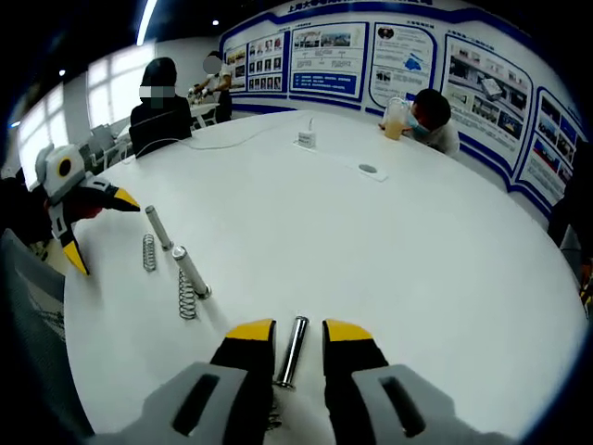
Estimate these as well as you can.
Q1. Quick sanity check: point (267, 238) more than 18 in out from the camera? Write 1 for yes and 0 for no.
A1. 0

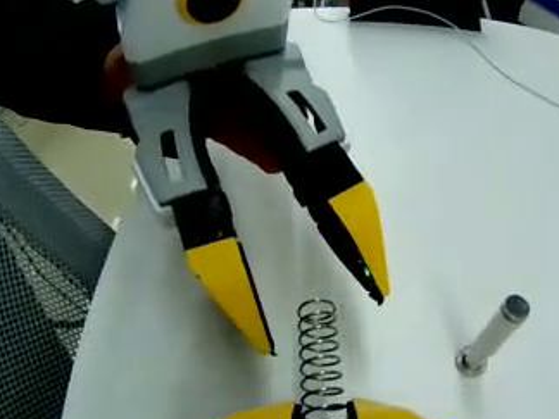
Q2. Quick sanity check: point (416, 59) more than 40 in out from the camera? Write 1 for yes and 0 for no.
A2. 0

